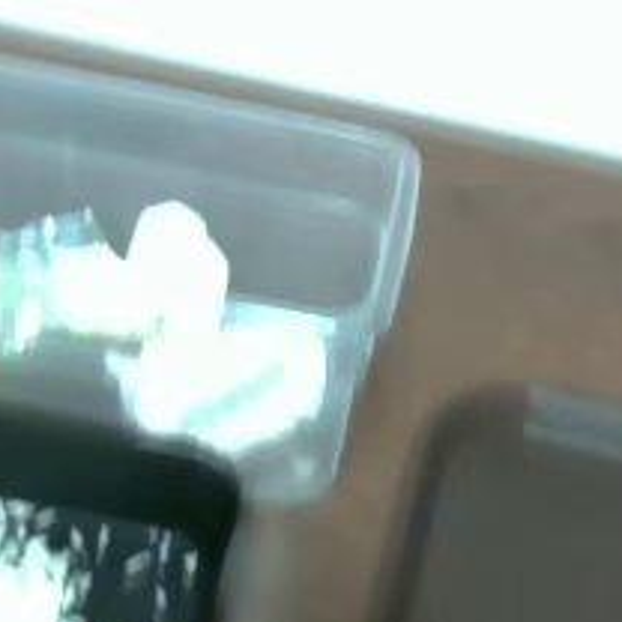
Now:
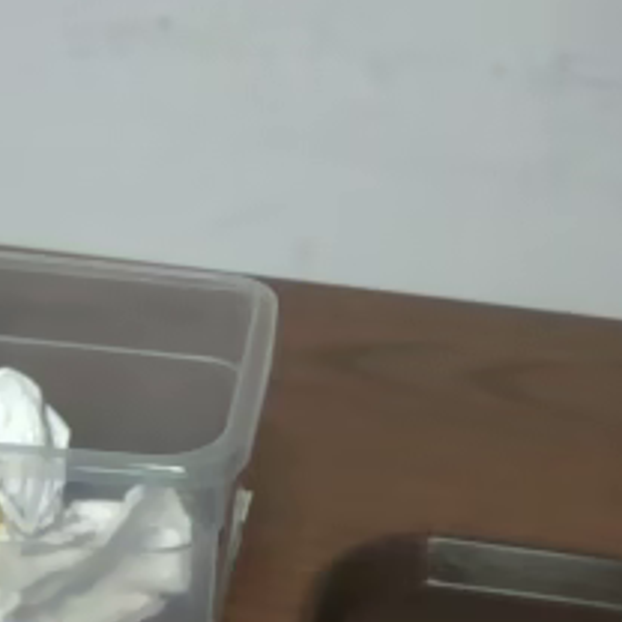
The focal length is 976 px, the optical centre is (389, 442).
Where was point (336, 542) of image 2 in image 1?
[446, 383]
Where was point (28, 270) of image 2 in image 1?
[195, 110]
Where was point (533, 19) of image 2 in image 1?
out of view
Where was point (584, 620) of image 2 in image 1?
out of view
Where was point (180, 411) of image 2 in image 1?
[320, 251]
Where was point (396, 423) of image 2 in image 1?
[509, 273]
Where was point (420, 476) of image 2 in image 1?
[526, 328]
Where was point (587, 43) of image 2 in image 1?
out of view
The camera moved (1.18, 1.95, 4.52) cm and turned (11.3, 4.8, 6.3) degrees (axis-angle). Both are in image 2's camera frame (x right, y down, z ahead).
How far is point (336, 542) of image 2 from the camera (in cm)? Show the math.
Match in image 1: (446, 383)
Lens distortion: small
Corrected for the turn = (446, 383) rotated by (-11.3, -4.8, -6.3) degrees = (368, 575)
Shift in y = 575 - 542 = 33 px
Pixels from centre = 575 - 442 = 133 px
Depth = (focal length · move down - pixels from centre · move ahead) / shift = (976 · 1.95 - 133 · 4.52) / 33 = (1903.2 - 601.16) / 33 = 1302.04 / 33 = 39.5 cm
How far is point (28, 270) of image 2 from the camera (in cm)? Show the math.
Match in image 1: (195, 110)
Lens distortion: small
Corrected for the turn = (195, 110) rotated by (-11.3, -4.8, -6.3) degrees = (94, 336)
Shift in x = 94 - 28 = 66 px
Pixels from centre = 94 - 389 = -295 px
Depth = (focal length · move right - pixels from centre · move ahead) / shift = (976 · 1.18 - (-295) · 4.52) / 66 = (1151.68 - (-1333.4)) / 66 = 2485.08 / 66 = 37.7 cm
